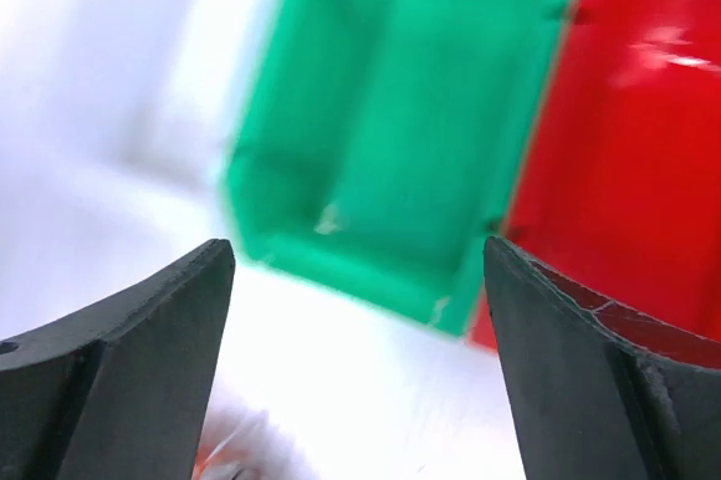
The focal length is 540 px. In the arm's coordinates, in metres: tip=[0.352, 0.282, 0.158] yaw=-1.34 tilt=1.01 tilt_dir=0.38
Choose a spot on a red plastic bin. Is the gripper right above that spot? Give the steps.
Red plastic bin: at (701, 190)
Spot straight below the gripper: (419, 246)
Gap right in the picture ≈ 0.140 m
Gap up in the picture ≈ 0.028 m
Picture right, in the arm's axes = (cos(yaw), sin(yaw)) = (cos(-1.34), sin(-1.34)) = (0.229, -0.973)
Picture up, in the arm's axes = (-sin(yaw), cos(yaw)) = (0.973, 0.229)
Move = gap right · picture right + gap up · picture up = 0.140 · (0.229, -0.973) + 0.028 · (0.973, 0.229) = (0.059, -0.130) m
Goal = tip + move = (0.352, 0.282) + (0.059, -0.130) = (0.411, 0.152) m
Distance to move = √(0.059² + (-0.130)²) = 0.143 m
Lined up (within 0.02 m)? 0.143 ≥ 0.02, so no
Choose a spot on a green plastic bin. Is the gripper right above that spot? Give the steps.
Green plastic bin: at (400, 78)
Spot straight below the gripper: (419, 246)
Gap right in the picture ≈ -0.009 m
Gap up in the picture ≈ 0.094 m
Picture right, in the arm's axes = (cos(yaw), sin(yaw)) = (cos(-1.34), sin(-1.34)) = (0.229, -0.973)
Picture up, in the arm's axes = (-sin(yaw), cos(yaw)) = (0.973, 0.229)
Move = gap right · picture right + gap up · picture up = -0.009 · (0.229, -0.973) + 0.094 · (0.973, 0.229) = (0.089, 0.030) m
Goal = tip + move = (0.352, 0.282) + (0.089, 0.030) = (0.441, 0.312) m
Distance to move = √(0.089² + 0.030²) = 0.094 m
Lined up (within 0.02 m)? 0.094 ≥ 0.02, so no
